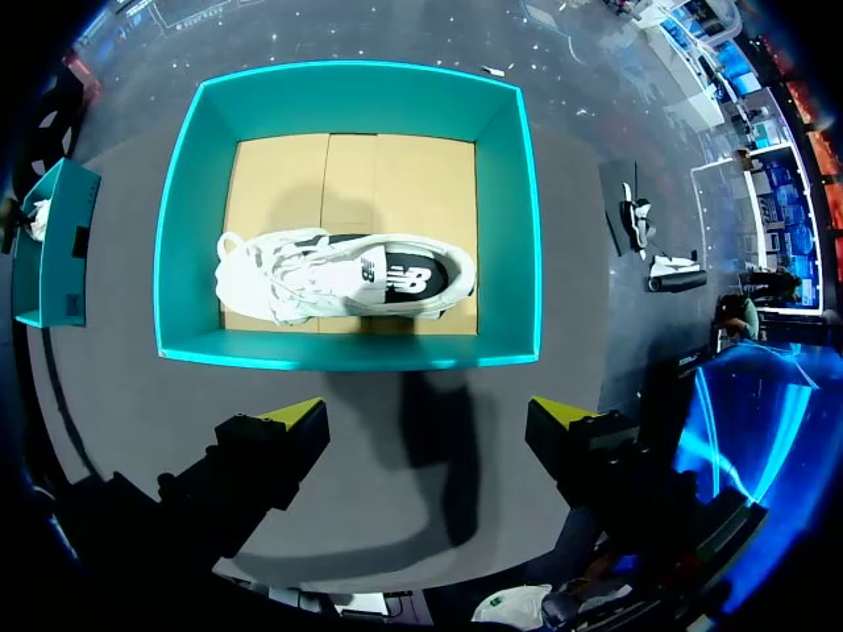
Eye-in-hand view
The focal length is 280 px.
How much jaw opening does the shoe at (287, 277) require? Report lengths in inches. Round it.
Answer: 3 inches.
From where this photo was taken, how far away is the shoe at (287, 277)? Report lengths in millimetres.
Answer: 246 millimetres.
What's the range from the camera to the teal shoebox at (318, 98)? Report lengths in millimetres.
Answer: 242 millimetres.
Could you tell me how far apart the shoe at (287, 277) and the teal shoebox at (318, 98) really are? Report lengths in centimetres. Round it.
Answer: 21 centimetres.
